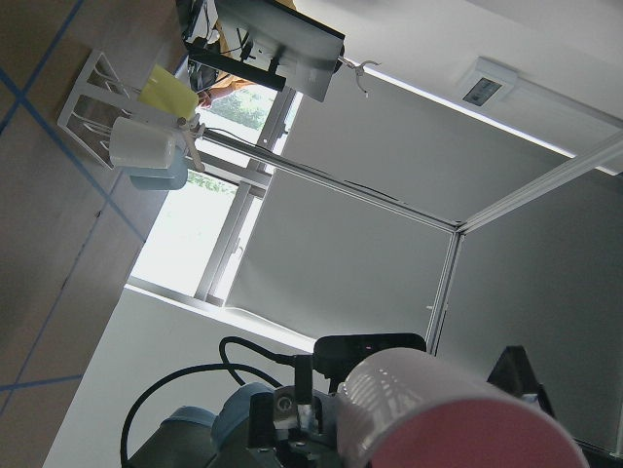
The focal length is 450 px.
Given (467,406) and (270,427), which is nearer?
(467,406)

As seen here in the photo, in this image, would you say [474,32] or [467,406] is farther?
[474,32]

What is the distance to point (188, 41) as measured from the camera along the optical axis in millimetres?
1286

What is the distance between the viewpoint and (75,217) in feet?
2.735

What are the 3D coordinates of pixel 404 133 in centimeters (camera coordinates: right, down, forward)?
(58.3, -65.2, 285.6)

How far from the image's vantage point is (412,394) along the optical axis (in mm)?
192

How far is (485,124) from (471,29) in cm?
75.9

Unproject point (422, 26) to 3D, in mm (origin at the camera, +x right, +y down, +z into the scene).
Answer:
(590, -1115, 2407)

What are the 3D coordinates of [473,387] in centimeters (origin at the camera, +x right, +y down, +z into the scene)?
(6.8, 6.4, 19.1)

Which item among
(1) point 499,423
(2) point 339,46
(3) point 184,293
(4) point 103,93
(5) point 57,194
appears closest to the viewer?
(1) point 499,423

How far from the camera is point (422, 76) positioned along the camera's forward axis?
9.130 ft

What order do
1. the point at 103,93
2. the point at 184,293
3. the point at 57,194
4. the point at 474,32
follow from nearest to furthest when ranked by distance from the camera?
1. the point at 103,93
2. the point at 57,194
3. the point at 474,32
4. the point at 184,293

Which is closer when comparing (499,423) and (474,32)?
(499,423)

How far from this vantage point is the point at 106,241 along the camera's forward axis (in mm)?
1032

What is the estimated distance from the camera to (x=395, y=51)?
265.8 centimetres

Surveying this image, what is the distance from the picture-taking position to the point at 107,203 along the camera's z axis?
0.955m

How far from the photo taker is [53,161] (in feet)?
2.273

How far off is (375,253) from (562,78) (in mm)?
1376

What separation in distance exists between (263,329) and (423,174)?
1.367 metres

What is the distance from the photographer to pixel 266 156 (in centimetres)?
142.5

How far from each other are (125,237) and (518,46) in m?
2.160

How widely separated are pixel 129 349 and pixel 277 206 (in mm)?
1108

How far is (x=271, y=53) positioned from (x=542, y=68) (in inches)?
72.35
